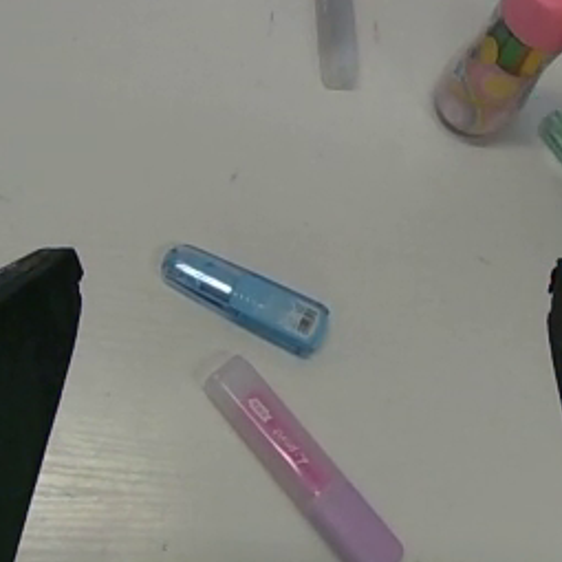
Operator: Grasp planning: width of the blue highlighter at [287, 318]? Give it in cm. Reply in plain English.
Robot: The blue highlighter at [287, 318] is approximately 2.5 centimetres in width.
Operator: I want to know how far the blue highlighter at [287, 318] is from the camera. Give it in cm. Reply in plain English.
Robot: The distance from the camera to the blue highlighter at [287, 318] is 41.6 centimetres.
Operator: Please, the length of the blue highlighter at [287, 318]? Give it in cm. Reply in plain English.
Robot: A ruler laid along the blue highlighter at [287, 318] would read about 8.6 centimetres.
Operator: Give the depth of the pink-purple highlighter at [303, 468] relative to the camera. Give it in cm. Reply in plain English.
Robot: From where the picture was taken, the pink-purple highlighter at [303, 468] is about 38.7 centimetres away.
